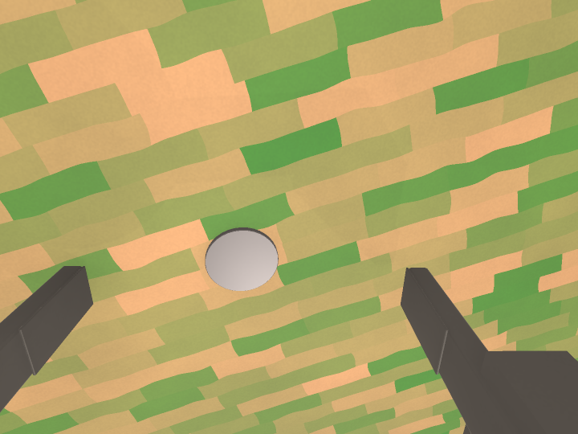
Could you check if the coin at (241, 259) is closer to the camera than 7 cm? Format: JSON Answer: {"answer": false}
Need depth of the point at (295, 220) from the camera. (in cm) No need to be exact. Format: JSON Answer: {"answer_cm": 12}
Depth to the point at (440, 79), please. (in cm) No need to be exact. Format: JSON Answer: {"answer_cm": 10}
